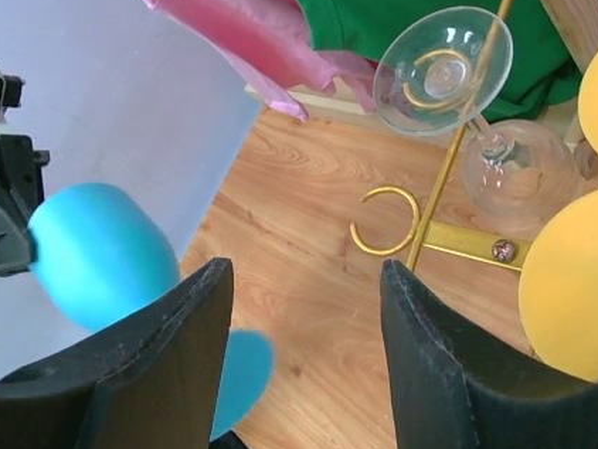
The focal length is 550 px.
distance camera to pixel (72, 172) (inches) = 34.3
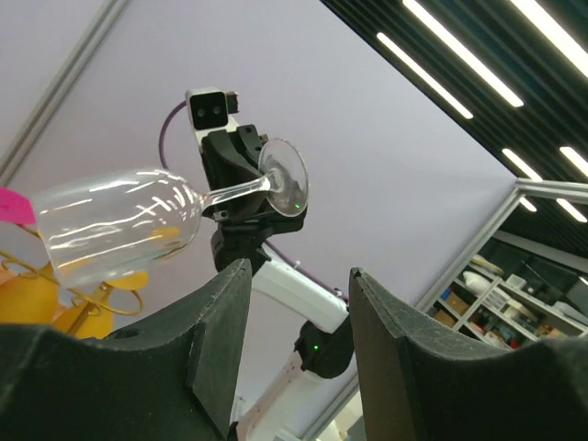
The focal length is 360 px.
distance camera to pixel (53, 211) (inches) = 7.5
